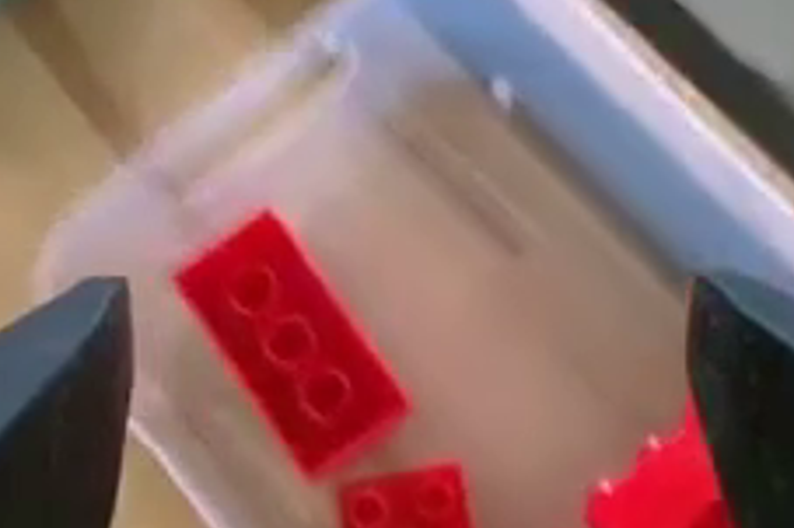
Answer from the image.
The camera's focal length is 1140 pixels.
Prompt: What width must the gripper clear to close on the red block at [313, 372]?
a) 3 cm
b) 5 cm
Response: a)

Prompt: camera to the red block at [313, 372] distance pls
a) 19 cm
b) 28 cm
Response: b)

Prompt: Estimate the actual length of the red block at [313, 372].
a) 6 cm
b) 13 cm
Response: a)

